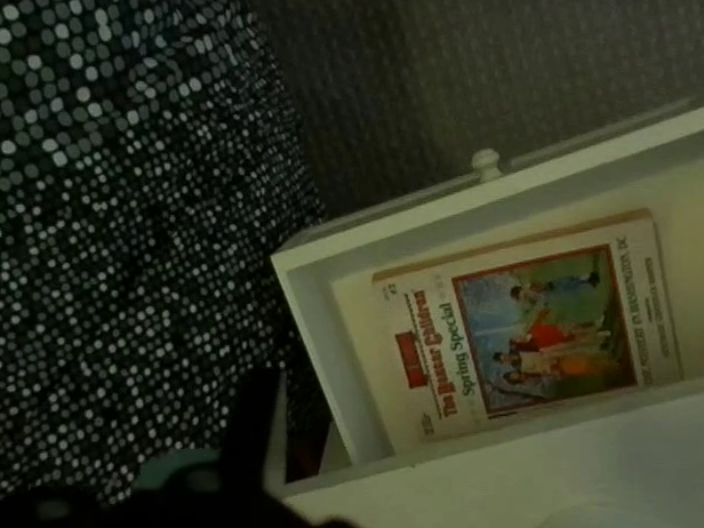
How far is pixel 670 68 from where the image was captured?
1042 millimetres

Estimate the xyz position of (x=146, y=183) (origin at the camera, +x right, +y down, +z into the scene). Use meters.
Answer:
(-0.127, -0.049, 0.520)

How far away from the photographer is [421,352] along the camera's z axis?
60.7 cm

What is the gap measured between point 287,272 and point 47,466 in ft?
0.618

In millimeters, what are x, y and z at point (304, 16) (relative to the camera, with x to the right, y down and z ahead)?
(-60, -310, 1072)

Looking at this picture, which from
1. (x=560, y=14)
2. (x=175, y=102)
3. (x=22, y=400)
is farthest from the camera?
(x=560, y=14)

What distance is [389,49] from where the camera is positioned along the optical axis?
1074mm

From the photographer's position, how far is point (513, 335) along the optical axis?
1.949 feet

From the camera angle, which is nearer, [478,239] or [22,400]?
[22,400]

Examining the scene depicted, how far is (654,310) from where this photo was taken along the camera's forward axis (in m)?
0.575

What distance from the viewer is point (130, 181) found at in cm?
51.4

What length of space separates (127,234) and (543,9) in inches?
27.63

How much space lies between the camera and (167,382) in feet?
1.693

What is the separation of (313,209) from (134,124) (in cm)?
16.6

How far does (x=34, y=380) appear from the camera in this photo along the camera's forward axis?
486 mm

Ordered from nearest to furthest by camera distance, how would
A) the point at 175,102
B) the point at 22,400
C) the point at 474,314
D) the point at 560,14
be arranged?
1. the point at 22,400
2. the point at 175,102
3. the point at 474,314
4. the point at 560,14

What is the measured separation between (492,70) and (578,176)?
547 mm

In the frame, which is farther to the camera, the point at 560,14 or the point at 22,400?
the point at 560,14

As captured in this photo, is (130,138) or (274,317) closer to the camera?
(130,138)

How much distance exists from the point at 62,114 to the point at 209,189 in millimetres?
101

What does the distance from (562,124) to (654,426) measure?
64.6 cm

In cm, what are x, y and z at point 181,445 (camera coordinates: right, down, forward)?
(-10.6, 11.3, 51.6)

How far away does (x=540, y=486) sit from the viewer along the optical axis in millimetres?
523
